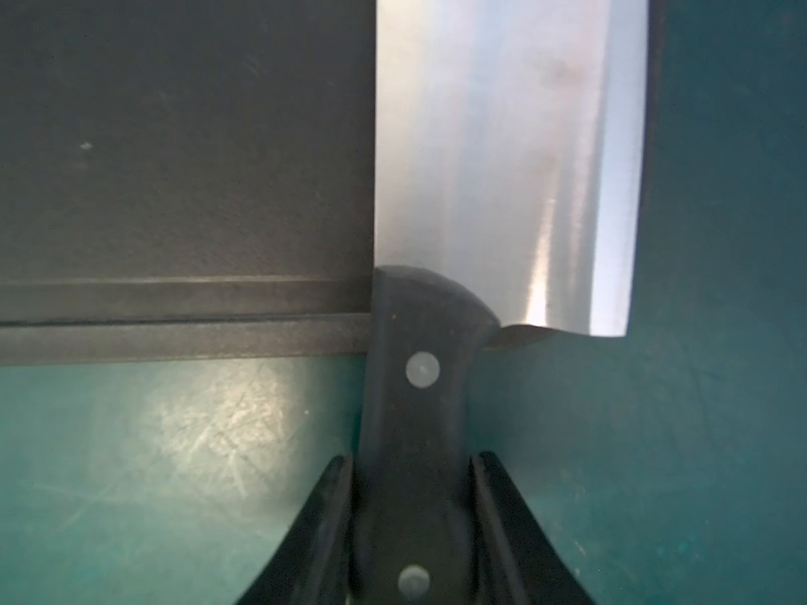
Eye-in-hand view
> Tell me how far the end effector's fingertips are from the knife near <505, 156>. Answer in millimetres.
89 mm
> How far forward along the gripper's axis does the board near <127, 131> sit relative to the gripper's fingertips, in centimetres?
3.1 cm
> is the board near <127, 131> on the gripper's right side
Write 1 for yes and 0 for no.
0
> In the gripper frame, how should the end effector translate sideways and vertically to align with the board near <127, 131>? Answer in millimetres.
left 73 mm / up 84 mm
